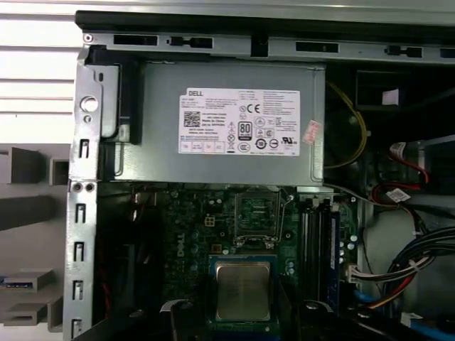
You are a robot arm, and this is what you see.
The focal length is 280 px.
Operator: gripper aperture needed for the power-supply box?
Robot: 3.1 inches.
Operator: how big is the power-supply box lengthwise
Robot: 4.6 inches.
